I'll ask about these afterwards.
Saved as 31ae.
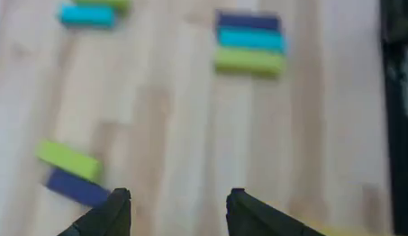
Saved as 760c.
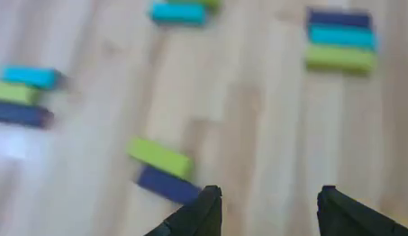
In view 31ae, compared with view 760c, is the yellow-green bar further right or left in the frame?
left
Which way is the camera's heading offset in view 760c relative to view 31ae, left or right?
left
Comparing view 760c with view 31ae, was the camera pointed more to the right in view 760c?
no
